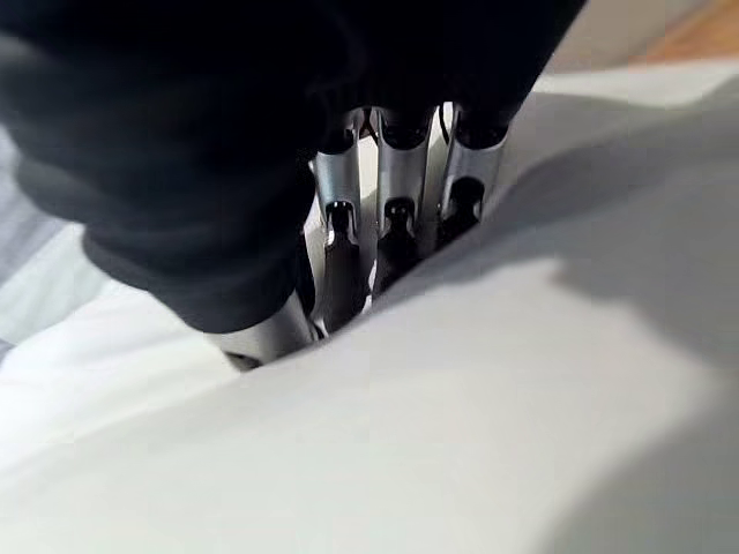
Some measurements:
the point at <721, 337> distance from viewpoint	3 inches
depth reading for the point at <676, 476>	3 inches
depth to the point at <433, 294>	4 inches
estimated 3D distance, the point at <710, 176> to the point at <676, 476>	4 inches
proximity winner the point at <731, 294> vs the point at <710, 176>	the point at <731, 294>
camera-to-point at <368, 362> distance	3 inches
